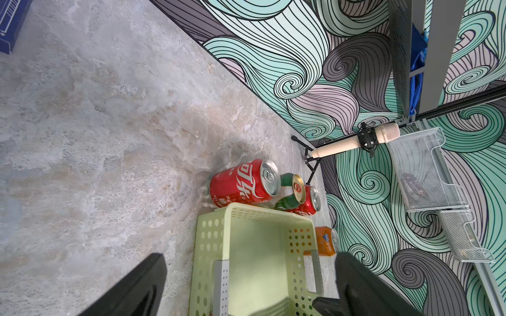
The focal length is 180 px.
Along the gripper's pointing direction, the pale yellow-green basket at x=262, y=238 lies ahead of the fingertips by 215 millimetres.
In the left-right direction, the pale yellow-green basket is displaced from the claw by 28 millimetres to the right.
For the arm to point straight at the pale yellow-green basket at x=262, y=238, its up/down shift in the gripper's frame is 232 millimetres down.
